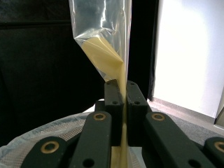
What's the z-distance of point (208,68) from the camera in metres? Round it. Tell me briefly. 1.5 m or so.
Which has the larger distance to the camera, point (213,78) or point (50,105)? Tell me briefly. Point (213,78) is the more distant one.
Distance of point (47,40) from camera < 2.7 m? yes
Which sits further from the lens, point (10,90) or point (214,132)? Tell me briefly. Point (214,132) lies farther out.
How far is point (174,120) from me, looking through this camera in metres? Round it. Tell me briefly. Depth: 1.7 m.
What is the direct line distance between point (50,105) and point (174,120) in metres? Round it. Tell me briefly. 1.3 m or so.
